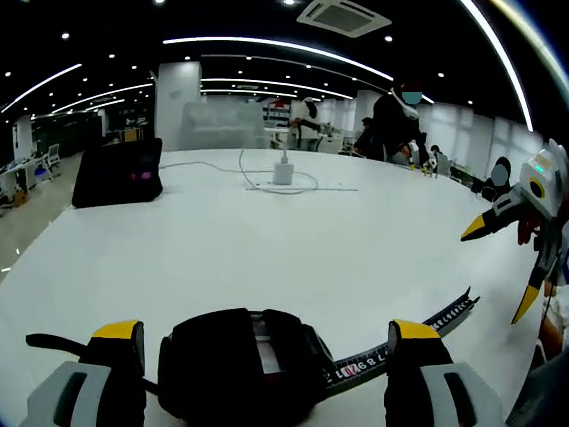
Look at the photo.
Prompt: From the camera, how far is the spot at (400, 335)?
Response: 3.2 inches.

Prompt: Of the table at (358, 197) and the spot at (187, 255), which has the smaller depth?
Response: The spot at (187, 255).

Prompt: Estimate depth: the spot at (421, 200).
Response: 23.8 inches.

Prompt: The spot at (228, 194) is how far from the camera?
Response: 17.3 inches.

Prompt: Next: the spot at (438, 182) or the spot at (451, 267), which is closer to the camera?
Response: The spot at (451, 267).

Prompt: Range to the spot at (162, 317)?
Response: 6.0 inches.

